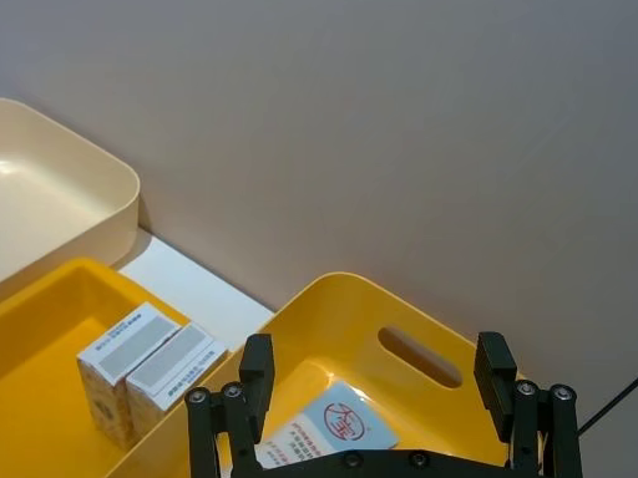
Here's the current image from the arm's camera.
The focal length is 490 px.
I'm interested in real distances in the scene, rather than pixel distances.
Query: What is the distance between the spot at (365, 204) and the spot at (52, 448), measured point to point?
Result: around 29.9 centimetres
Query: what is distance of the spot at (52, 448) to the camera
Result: around 37.1 centimetres
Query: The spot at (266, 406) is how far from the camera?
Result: around 15.3 centimetres
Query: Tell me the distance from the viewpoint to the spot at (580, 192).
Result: around 28.6 centimetres
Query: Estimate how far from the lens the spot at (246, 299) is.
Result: around 51.4 centimetres
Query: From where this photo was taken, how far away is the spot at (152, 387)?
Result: around 31.2 centimetres
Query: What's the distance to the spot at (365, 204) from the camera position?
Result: around 37.9 centimetres
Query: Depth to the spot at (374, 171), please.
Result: around 36.0 centimetres
